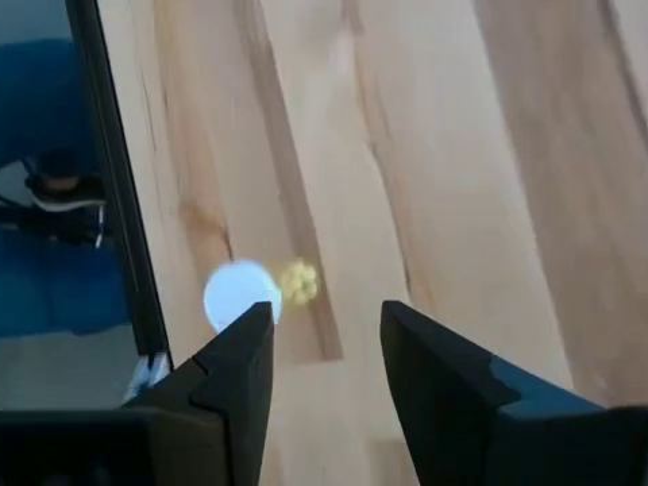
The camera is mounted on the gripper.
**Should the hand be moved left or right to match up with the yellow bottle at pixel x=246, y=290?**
left

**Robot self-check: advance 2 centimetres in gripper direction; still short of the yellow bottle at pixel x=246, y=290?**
yes

